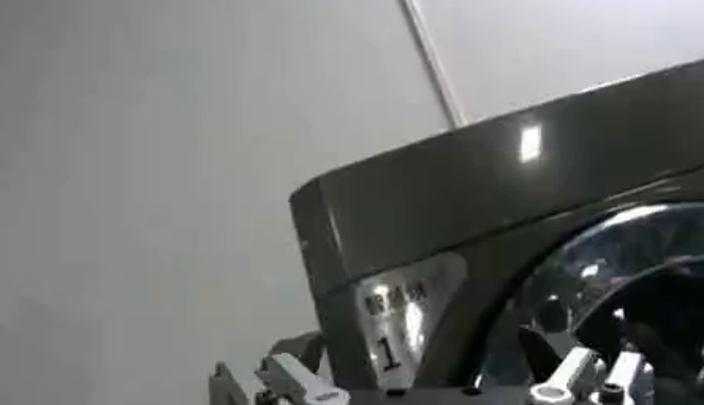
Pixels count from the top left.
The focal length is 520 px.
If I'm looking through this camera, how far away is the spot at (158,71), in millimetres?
Its depth is about 1638 millimetres.
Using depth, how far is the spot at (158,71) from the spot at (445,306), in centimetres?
That's roughly 140.9 centimetres.
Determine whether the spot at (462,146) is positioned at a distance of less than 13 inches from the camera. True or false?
False.
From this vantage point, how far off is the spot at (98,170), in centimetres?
152.1 centimetres or so.
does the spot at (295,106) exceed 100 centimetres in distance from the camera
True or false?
True.
